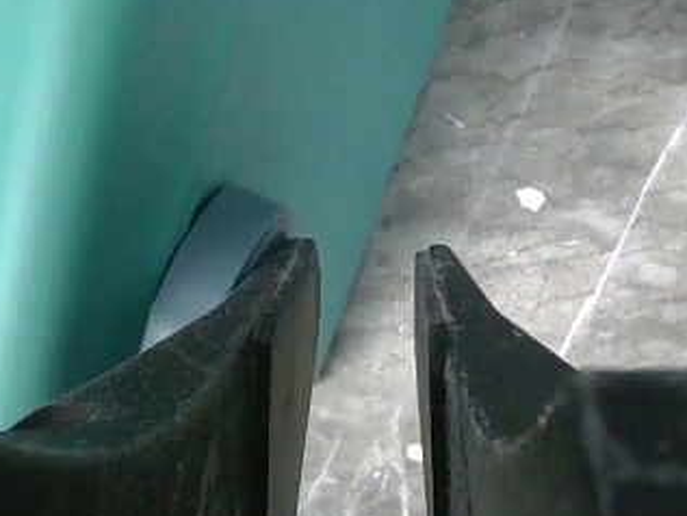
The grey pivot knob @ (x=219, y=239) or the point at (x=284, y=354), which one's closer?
the point at (x=284, y=354)
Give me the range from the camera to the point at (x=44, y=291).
~11.0cm
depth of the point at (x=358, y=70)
~17.2cm
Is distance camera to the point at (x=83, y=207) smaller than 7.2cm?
no
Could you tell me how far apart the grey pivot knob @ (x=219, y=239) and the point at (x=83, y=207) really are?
~2.7cm
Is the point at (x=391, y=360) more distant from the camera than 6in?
yes
